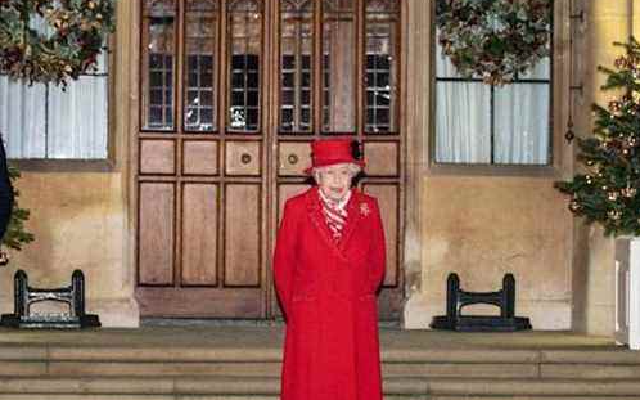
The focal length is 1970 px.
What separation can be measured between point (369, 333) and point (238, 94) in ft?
16.2

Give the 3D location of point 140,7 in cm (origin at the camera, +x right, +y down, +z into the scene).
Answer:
(-122, -131, 1337)

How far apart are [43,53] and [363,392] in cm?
501

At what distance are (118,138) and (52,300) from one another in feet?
4.30

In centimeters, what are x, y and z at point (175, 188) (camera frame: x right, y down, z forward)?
(-98, -8, 1341)

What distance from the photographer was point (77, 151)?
13316 millimetres

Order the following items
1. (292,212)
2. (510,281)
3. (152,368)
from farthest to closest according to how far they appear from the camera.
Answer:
(510,281) > (152,368) > (292,212)

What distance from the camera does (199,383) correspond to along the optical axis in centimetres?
1020

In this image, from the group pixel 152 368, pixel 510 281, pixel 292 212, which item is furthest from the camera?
pixel 510 281

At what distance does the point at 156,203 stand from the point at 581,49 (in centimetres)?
307

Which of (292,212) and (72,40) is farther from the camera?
(72,40)

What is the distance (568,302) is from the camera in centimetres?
1332

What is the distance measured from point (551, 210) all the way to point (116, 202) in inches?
116

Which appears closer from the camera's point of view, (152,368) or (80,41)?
(152,368)

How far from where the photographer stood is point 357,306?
8.77 metres

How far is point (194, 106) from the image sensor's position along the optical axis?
44.2 ft

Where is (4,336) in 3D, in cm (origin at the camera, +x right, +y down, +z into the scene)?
(-179, 77, 1122)

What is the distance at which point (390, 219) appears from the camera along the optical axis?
44.3ft

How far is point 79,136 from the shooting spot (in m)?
13.3

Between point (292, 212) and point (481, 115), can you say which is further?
point (481, 115)

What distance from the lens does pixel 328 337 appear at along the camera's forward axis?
28.5 ft

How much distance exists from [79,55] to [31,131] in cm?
68

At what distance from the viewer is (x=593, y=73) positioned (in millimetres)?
13027
